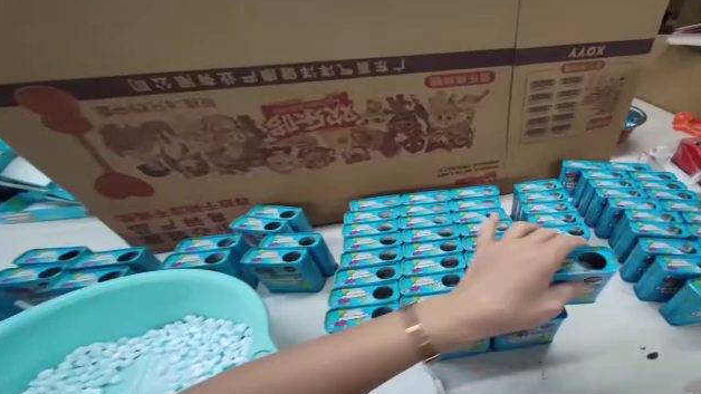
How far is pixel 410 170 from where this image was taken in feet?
2.096

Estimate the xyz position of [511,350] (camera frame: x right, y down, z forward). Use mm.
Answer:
(196, 258, 393)

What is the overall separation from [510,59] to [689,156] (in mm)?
477

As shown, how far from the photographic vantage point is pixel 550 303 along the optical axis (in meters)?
0.226

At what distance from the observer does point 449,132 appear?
58.3cm

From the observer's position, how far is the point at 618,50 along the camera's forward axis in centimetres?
48.8

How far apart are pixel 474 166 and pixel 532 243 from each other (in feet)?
1.378

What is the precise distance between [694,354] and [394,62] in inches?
25.49

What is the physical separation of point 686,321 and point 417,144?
52.6cm

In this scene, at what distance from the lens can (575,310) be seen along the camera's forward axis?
16.51 inches

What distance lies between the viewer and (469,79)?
51.7 centimetres

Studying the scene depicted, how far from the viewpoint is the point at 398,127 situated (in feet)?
1.891

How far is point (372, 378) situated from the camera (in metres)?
0.225

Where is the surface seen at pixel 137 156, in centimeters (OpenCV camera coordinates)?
(-28.3, -7.3, 62.2)

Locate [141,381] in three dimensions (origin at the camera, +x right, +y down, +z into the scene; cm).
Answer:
(-24.1, 29.9, 51.2)

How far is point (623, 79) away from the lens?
0.517 m

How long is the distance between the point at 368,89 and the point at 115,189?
17.05 inches

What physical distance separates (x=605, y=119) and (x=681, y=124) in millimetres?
511
